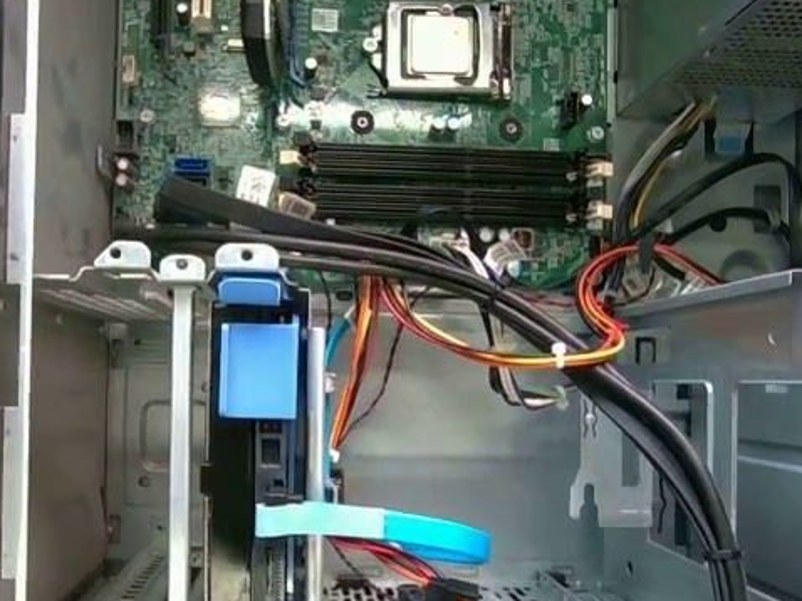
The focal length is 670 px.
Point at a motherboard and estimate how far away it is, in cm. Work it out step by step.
Pixel: (378, 96)
Edges: (118, 125), (606, 125)
Size in pixels = 606 − 118 = 488 px
Actual size ≈ 24.3 cm
Distance = focal length × actual size / size in pixels = 670 × 24.3 / 488 = 33.4 cm
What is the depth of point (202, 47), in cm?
32.5
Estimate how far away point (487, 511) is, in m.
0.35
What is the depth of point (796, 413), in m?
0.20
